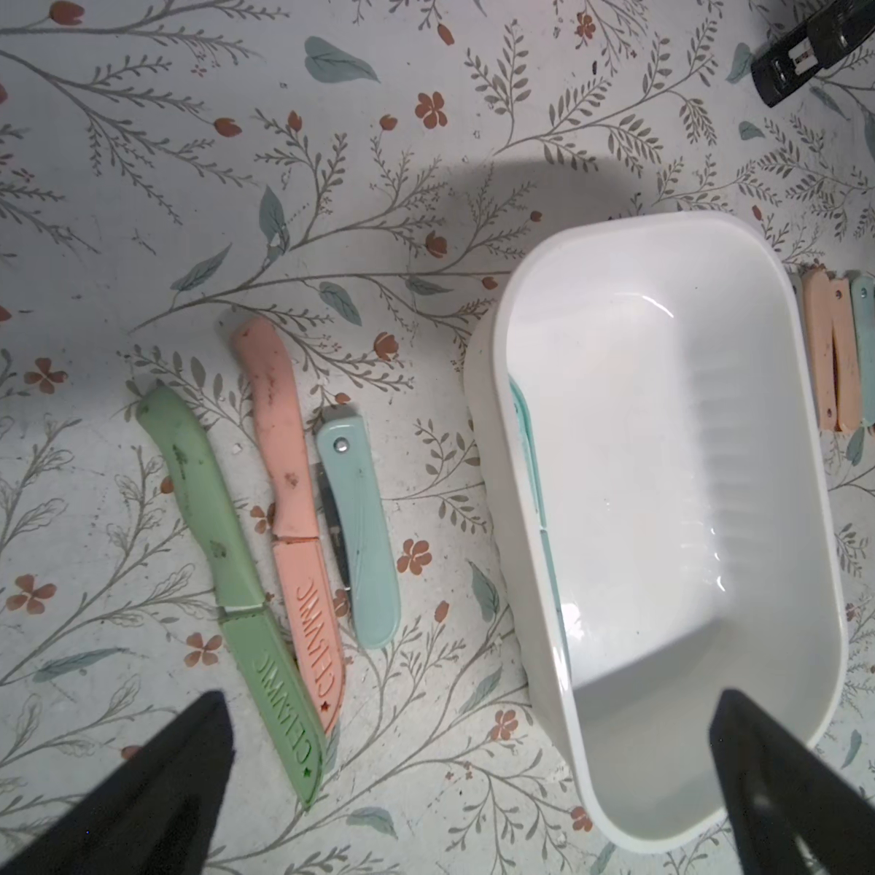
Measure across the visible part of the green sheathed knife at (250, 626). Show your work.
True span: about 17.1 cm
Edges: (156, 387), (316, 792)
Apparent span = sqrt((316 - 156)^2 + (792 - 387)^2) = 435 px
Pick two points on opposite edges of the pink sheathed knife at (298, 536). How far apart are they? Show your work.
True span: about 16.5 cm
Edges: (253, 319), (336, 720)
Apparent span = sqrt((336 - 253)^2 + (720 - 319)^2) = 409 px
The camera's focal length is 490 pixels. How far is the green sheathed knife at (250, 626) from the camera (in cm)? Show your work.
Depth = focal length * true span / apparent span = 490 * 17.1 / 435 = 19.3 cm
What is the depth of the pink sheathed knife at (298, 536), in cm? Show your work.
Depth = focal length * true span / apparent span = 490 * 16.5 / 409 = 19.8 cm
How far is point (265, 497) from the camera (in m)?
0.21
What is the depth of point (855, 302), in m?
0.34
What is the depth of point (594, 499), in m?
0.26
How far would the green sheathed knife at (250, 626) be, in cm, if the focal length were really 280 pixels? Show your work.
Depth = focal length * true span / apparent span = 280 * 17.1 / 435 = 11.0 cm
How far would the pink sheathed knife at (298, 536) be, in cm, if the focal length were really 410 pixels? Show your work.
Depth = focal length * true span / apparent span = 410 * 16.5 / 409 = 16.5 cm
